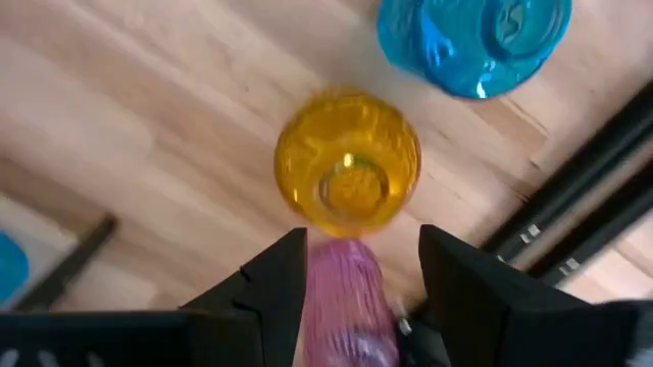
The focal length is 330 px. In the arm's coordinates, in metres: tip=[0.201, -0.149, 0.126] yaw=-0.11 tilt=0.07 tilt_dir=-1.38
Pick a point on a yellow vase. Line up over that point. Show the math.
Yellow vase: pixel (348, 156)
Where the gripper would land: (355, 191)
Offset right in the image ~ -0.004 m
Offset up in the image ~ 0.016 m
Image right, in the arm's axes = (cos(yaw), sin(yaw)) = (cos(-0.11), sin(-0.11)) = (0.994, -0.110)
Image up, in the arm's axes = (-sin(yaw), cos(yaw)) = (0.110, 0.994)
Move = offset right * image right + offset up * image up = -0.004 * (0.994, -0.110) + 0.016 * (0.110, 0.994) = (-0.002, 0.016) m
Target = tip + move = (0.201, -0.149) + (-0.002, 0.016) = (0.199, -0.133) m
Distance to move = sqrt((-0.002)**2 + 0.016**2) = 0.016 m
Already lined up (within 0.02 m)? 0.016 < 0.02, so yes
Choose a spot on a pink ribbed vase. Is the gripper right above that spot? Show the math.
Pink ribbed vase: pixel (348, 315)
Where the gripper would land: (355, 191)
Offset right in the image ~ 0.000 m
Offset up in the image ~ -0.101 m
Image right, in the arm's axes = (cos(yaw), sin(yaw)) = (cos(-0.11), sin(-0.11)) = (0.994, -0.110)
Image up, in the arm's axes = (-sin(yaw), cos(yaw)) = (0.110, 0.994)
Move = offset right * image right + offset up * image up = 0.000 * (0.994, -0.110) + (-0.101) * (0.110, 0.994) = (-0.011, -0.100) m
Target = tip + move = (0.201, -0.149) + (-0.011, -0.100) = (0.190, -0.249) m
Distance to move = sqrt((-0.011)**2 + (-0.100)**2) = 0.101 m
Lined up (within 0.02 m)? 0.101 >= 0.02, so no
